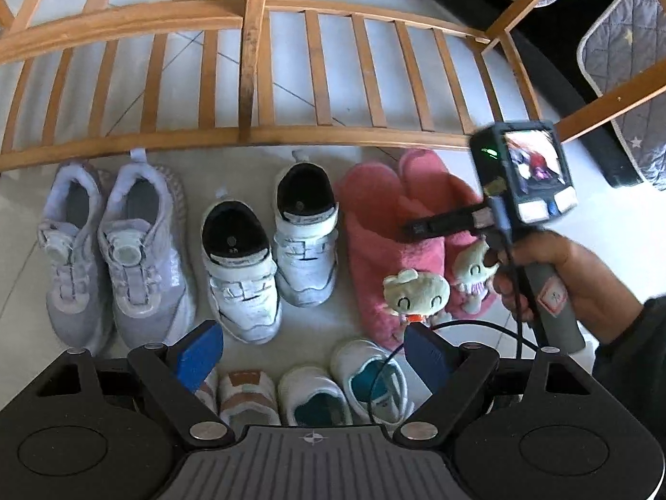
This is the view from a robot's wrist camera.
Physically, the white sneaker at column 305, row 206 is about 14.2 cm in length.
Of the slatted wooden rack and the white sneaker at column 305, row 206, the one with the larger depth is the white sneaker.
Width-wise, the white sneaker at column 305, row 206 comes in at 6.0 cm.
